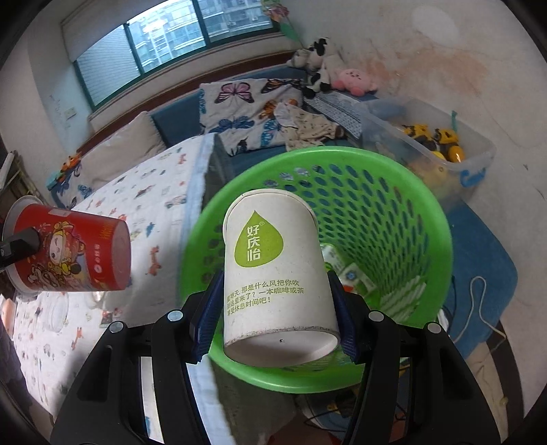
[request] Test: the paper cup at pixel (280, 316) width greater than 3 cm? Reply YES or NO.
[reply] YES
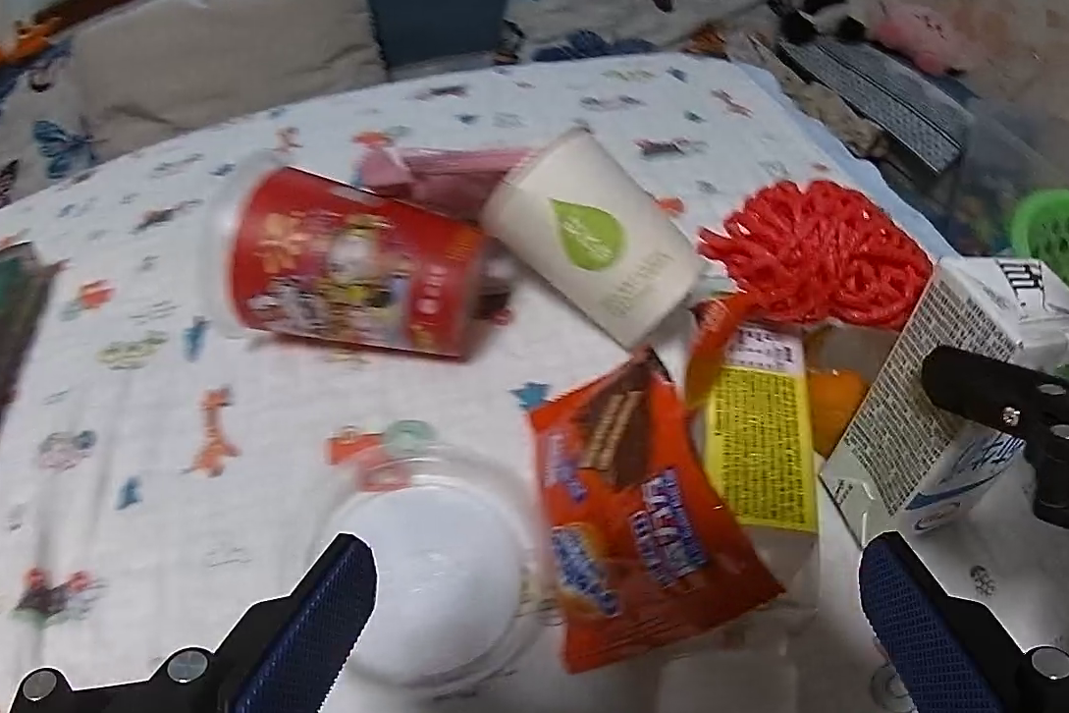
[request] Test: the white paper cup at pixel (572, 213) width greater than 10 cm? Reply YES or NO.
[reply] NO
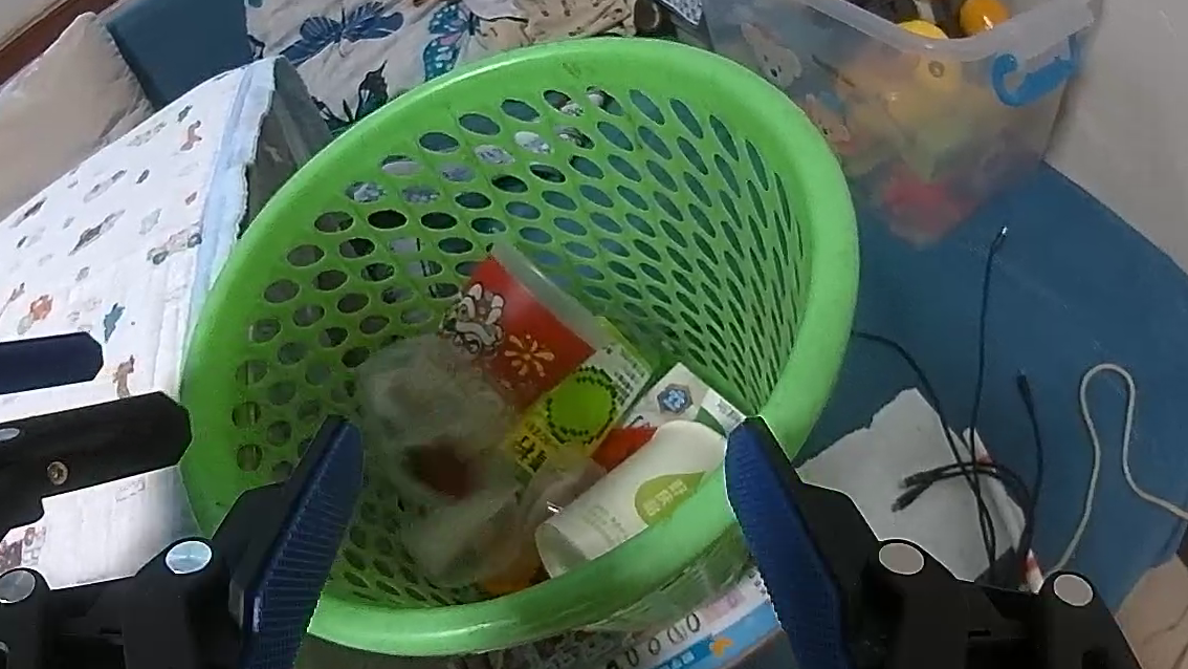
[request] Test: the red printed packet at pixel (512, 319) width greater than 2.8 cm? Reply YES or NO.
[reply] YES
